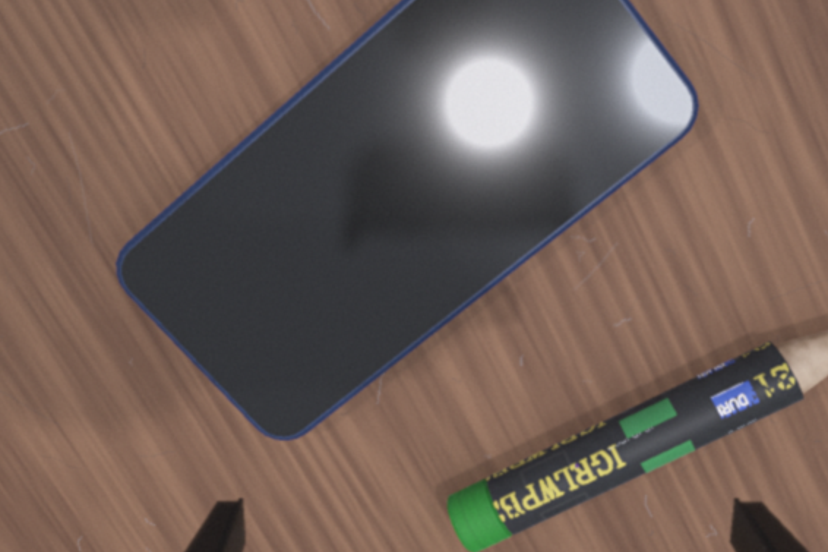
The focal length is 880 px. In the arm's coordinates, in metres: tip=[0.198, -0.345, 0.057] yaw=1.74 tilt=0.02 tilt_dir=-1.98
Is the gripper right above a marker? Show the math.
Marker: at (656, 432)
Spot straight below the gripper: (468, 315)
Offset right in the image ≈ 0.046 m
Offset up in the image ≈ -0.025 m
Image right, in the arm's axes = (cos(yaw), sin(yaw)) = (cos(1.74), sin(1.74)) = (-0.168, 0.986)
Image up, in the arm's axes = (-sin(yaw), cos(yaw)) = (-0.986, -0.168)
Move = offset right × image right + offset up × image up = 0.046 × (-0.168, 0.986) + (-0.025) × (-0.986, -0.168) = (0.017, 0.050) m
New position = tip + move = (0.198, -0.345) + (0.017, 0.050) = (0.215, -0.295) m
Distance to move = √(0.017² + 0.050²) = 0.053 m
Lined up (within 0.02 m)? 0.053 ≥ 0.02, so no
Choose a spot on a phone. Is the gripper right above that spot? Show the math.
Phone: at (411, 173)
Spot straight below the gripper: (468, 315)
Offset right in the image ≈ -0.014 m
Offset up in the image ≈ 0.040 m
Image right, in the arm's axes = (cos(yaw), sin(yaw)) = (cos(1.74), sin(1.74)) = (-0.168, 0.986)
Image up, in the arm's axes = (-sin(yaw), cos(yaw)) = (-0.986, -0.168)
Move = offset right × image right + offset up × image up = -0.014 × (-0.168, 0.986) + 0.040 × (-0.986, -0.168) = (-0.037, -0.021) m
New position = tip + move = (0.198, -0.345) + (-0.037, -0.021) = (0.161, -0.366) m
Distance to move = √((-0.037)² + (-0.021)²) = 0.043 m
Lined up (within 0.02 m)? 0.043 ≥ 0.02, so no
